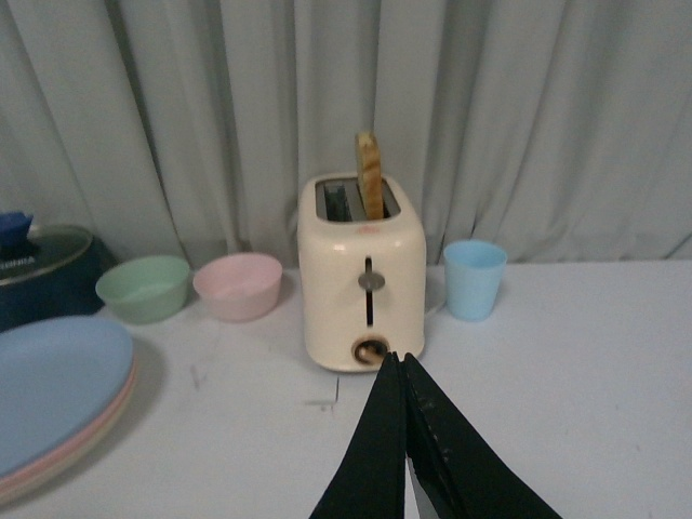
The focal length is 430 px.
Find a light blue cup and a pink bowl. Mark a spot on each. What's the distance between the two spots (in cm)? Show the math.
Light blue cup: at (477, 297), depth: about 52.7 cm
Pink bowl: at (239, 285), depth: about 62.4 cm
Gap in the image plane: about 31.5 cm
Depth gap = 62.4 - 52.7 = 9.7 cm
Straight-line distance = sqrt(gap in the image plane^2 + depth gap^2) = sqrt(31.5^2 + 9.7^2) = 33.0 cm
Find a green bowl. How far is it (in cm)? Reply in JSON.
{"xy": [164, 276], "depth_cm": 62.6}
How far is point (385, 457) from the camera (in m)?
0.067
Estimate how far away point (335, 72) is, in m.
0.515
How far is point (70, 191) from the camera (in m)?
0.599
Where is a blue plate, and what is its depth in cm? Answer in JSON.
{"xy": [66, 367], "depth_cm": 48.0}
